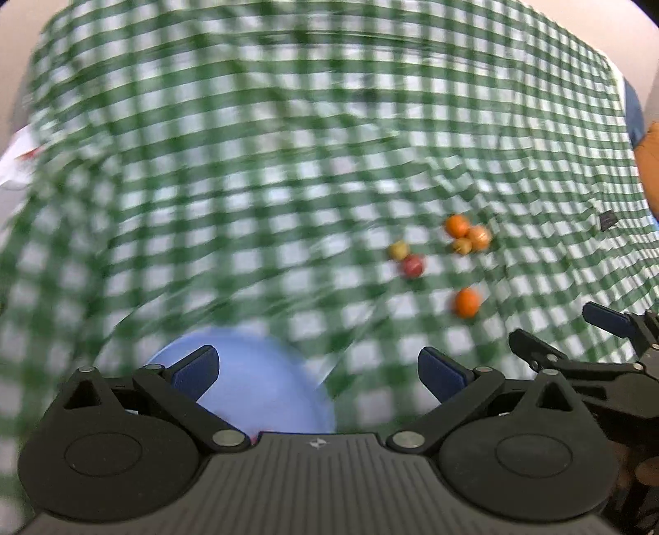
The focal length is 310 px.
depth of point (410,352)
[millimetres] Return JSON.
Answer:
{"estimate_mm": 326}
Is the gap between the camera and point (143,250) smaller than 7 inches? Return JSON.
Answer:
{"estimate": false}
